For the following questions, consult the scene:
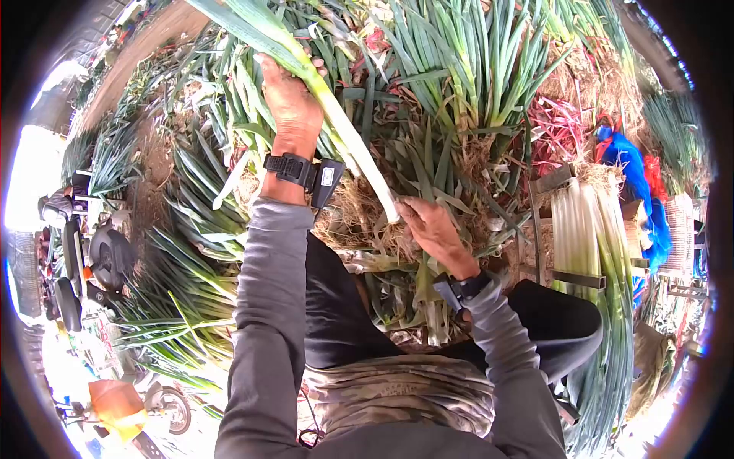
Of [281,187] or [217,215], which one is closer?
[281,187]

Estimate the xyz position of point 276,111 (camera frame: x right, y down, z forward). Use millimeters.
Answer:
(-112, -159, 253)

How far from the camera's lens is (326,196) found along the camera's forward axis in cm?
31.7

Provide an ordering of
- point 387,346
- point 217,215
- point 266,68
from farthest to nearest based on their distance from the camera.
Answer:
point 217,215, point 387,346, point 266,68

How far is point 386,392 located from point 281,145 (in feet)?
1.375

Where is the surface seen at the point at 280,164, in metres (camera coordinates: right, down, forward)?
(-0.107, -0.091, 0.276)

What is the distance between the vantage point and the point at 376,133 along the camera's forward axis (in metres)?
0.737

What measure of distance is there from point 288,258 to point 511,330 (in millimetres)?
352

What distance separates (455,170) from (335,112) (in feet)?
1.580

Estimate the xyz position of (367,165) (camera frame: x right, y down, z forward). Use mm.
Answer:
(2, -116, 373)

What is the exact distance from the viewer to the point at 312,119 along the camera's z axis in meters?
0.283

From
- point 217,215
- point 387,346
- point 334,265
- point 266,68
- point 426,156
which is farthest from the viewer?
point 217,215

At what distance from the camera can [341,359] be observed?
39.8cm

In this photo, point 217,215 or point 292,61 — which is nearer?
point 292,61

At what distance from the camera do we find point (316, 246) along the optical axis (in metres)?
0.370

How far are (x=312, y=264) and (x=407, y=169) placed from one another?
493mm

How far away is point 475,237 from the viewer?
684 millimetres

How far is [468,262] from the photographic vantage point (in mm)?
347

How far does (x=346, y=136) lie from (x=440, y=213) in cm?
19.1

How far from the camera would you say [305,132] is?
0.928ft

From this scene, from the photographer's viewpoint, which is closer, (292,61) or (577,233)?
(292,61)

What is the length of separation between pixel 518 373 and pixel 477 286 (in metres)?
0.160

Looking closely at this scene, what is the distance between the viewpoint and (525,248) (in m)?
0.695
